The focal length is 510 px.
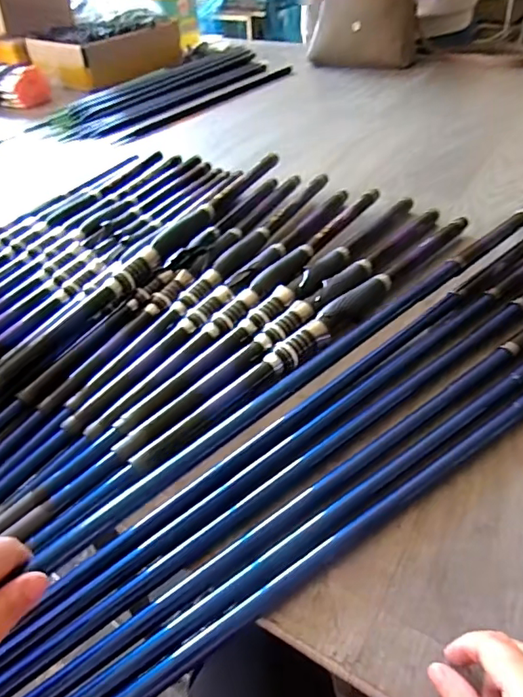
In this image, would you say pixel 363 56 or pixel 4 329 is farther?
pixel 363 56

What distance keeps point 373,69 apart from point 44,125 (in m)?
0.82

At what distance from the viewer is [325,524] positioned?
37.9 cm

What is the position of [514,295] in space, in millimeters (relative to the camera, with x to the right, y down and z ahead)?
(271, -57, 547)

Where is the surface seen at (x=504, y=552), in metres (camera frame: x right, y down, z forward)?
(0.169, 0.142, 0.356)

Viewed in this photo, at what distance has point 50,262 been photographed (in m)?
0.65

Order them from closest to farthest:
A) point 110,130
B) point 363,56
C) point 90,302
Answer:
point 90,302, point 110,130, point 363,56

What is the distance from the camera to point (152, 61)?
1.45 meters

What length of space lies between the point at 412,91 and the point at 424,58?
25.6cm

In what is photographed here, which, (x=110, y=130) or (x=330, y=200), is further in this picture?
(x=110, y=130)

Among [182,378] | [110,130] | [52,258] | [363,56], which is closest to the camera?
[182,378]

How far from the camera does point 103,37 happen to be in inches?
52.03

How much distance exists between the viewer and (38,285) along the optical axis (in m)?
0.62

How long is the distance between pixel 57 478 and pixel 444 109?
1.07m

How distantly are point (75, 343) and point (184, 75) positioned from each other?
1.12 metres

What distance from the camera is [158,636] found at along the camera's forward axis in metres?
0.33

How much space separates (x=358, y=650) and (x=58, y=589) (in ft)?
0.65

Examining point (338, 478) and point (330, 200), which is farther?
point (330, 200)

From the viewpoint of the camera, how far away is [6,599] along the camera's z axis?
261 mm

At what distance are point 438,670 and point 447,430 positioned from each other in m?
0.19

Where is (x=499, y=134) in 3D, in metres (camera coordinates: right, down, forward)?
(0.455, -0.408, 0.974)

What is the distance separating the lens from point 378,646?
0.32 m

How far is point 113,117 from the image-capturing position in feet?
3.80
